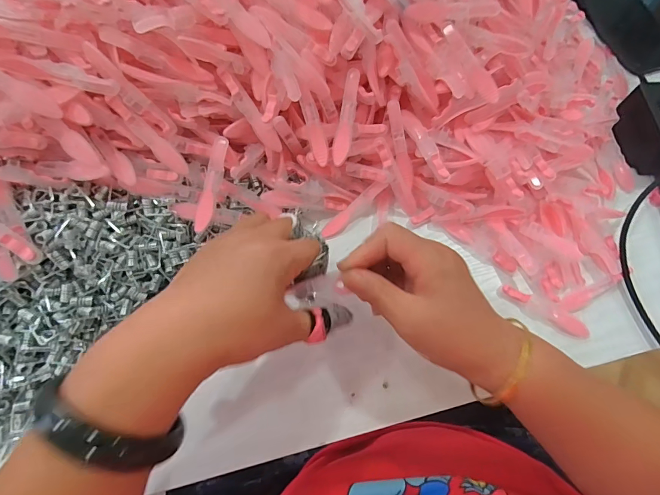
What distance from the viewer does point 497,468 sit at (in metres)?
0.302

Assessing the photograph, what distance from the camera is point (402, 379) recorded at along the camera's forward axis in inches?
11.74

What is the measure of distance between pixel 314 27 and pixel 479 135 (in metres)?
0.165

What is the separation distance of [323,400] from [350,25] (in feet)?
0.965

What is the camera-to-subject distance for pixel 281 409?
0.292m

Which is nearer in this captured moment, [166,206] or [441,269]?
[441,269]

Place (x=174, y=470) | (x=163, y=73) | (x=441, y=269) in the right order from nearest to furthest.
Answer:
(x=441, y=269), (x=174, y=470), (x=163, y=73)

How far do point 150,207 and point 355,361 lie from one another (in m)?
0.208

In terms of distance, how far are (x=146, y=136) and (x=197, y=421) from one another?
223mm

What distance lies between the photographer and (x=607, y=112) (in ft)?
1.244

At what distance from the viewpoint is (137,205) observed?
32.0 cm

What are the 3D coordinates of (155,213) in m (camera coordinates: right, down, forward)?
(-0.141, -0.028, 0.317)

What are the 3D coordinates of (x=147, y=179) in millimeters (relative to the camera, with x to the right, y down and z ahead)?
(-144, -54, 308)

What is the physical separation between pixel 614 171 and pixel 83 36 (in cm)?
47.7

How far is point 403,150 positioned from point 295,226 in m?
0.129

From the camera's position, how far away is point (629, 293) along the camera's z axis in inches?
12.20

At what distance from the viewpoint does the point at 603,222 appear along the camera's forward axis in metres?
0.332

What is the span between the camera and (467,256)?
1.103 ft

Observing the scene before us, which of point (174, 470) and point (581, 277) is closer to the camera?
point (174, 470)

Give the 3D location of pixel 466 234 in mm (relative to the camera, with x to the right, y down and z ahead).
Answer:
(126, -12, 339)

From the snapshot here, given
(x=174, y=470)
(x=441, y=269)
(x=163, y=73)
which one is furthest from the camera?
(x=163, y=73)

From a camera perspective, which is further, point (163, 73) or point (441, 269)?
point (163, 73)

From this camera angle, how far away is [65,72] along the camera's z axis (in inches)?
10.96
